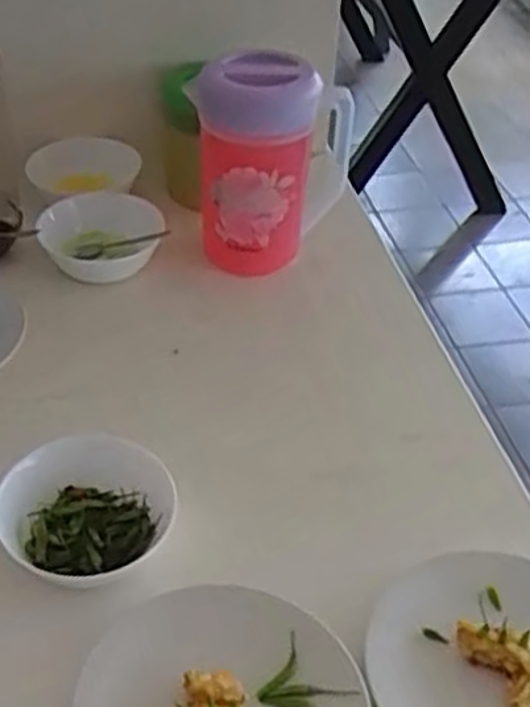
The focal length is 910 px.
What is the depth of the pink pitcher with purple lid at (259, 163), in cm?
100.0
